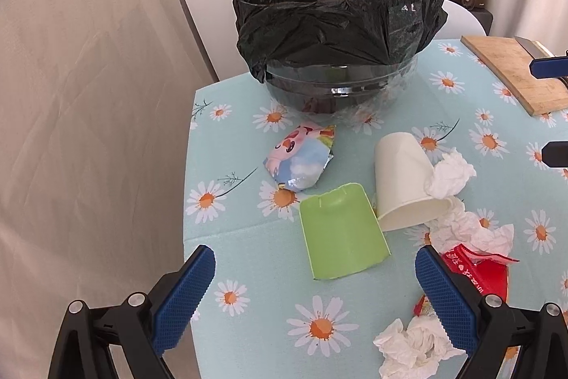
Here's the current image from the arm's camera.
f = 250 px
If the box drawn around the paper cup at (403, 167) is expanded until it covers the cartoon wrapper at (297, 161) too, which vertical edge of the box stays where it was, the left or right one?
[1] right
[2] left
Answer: [1]
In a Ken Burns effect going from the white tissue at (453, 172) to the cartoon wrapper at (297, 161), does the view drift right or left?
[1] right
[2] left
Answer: [2]
